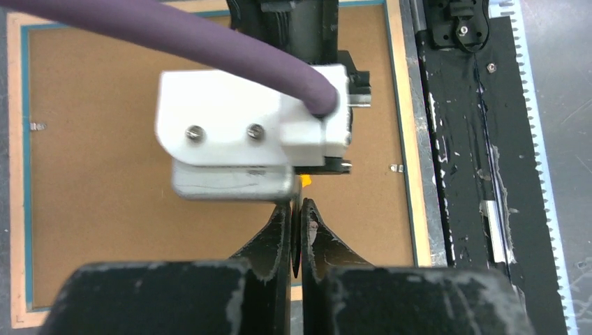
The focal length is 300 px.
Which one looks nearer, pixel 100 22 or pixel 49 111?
pixel 100 22

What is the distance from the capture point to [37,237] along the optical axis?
1.044 feet

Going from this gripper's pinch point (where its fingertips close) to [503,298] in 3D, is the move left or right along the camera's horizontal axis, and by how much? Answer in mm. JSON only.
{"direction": "right", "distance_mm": 24}

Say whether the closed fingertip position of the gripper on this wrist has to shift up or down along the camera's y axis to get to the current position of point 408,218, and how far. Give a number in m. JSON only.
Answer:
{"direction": "down", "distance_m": 0.037}

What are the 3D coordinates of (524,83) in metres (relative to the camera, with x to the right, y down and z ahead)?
(0.265, -0.101, 0.354)

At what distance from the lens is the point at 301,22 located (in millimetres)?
139

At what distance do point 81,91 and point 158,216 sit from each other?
166mm

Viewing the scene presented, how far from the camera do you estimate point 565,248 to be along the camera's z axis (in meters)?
0.338

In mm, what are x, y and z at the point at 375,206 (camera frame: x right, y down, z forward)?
(81, 42, 330)

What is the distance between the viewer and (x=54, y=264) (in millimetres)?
316

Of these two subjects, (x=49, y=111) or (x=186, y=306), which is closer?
(x=186, y=306)

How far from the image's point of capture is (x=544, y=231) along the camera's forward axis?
1.111 feet

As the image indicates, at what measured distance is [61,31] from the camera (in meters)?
0.339

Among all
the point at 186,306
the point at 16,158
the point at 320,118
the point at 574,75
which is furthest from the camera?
the point at 574,75

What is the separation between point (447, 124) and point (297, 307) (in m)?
0.310

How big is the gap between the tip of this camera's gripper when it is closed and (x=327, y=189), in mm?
185

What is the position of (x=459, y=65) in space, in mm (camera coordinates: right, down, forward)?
(187, -121, 355)

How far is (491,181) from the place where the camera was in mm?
345

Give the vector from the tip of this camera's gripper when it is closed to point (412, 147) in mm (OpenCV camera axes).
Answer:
(125, -42, 183)

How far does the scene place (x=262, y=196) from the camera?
0.320ft

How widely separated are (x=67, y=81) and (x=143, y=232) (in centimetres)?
19.0

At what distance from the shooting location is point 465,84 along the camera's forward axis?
13.90 inches

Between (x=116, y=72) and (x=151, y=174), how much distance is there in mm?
123

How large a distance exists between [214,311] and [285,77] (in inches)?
1.65

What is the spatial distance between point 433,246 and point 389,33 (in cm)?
24.6

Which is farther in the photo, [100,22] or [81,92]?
[81,92]

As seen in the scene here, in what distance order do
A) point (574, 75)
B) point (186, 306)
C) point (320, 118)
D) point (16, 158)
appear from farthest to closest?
point (574, 75) > point (16, 158) > point (320, 118) > point (186, 306)
